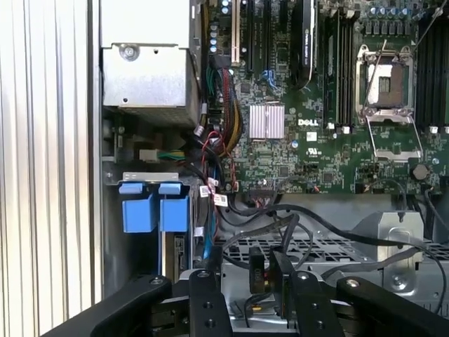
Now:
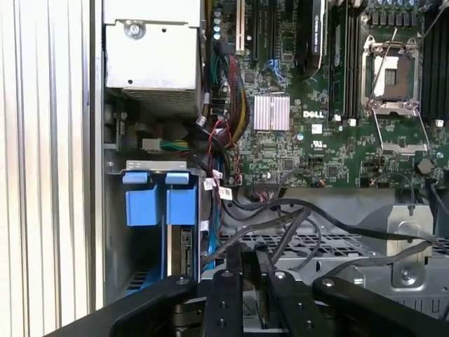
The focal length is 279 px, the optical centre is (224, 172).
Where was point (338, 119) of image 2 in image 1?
[332, 127]
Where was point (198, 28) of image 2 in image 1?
[187, 49]
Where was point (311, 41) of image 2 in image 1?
[301, 54]
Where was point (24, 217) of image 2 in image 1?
[33, 222]
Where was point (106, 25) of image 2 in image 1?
[103, 49]
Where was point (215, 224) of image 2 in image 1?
[210, 230]
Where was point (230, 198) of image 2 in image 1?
[226, 204]
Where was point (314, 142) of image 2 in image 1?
[309, 150]
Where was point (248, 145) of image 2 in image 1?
[244, 153]
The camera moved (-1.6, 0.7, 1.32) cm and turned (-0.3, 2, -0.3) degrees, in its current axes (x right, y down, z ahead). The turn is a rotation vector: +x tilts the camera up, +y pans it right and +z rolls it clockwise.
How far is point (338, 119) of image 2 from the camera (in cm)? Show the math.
Match in image 1: (332, 127)
Lens distortion: small
Corrected for the turn = (332, 127) rotated by (0.3, -2, 0.3) degrees = (321, 127)
Shift in x = 321 - 338 = -17 px
Pixels from centre = 321 - 224 = 97 px
Depth = (focal length × move right - pixels from centre × move ahead) / shift = (279 × (-1.6) - 97 × 1.32) / (-17) = (-446.4 - 128.04) / (-17) = -574.44 / (-17) = 33.8 cm
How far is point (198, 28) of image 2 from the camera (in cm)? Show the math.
Match in image 1: (187, 49)
Lens distortion: small
Corrected for the turn = (187, 49) rotated by (0.3, -2, 0.3) degrees = (178, 46)
Shift in x = 178 - 198 = -20 px
Pixels from centre = 178 - 224 = -46 px
Depth = (focal length × move right - pixels from centre × move ahead) / shift = (279 × (-1.6) - (-46) × 1.32) / (-20) = (-446.4 - (-60.72)) / (-20) = -385.68 / (-20) = 19.3 cm
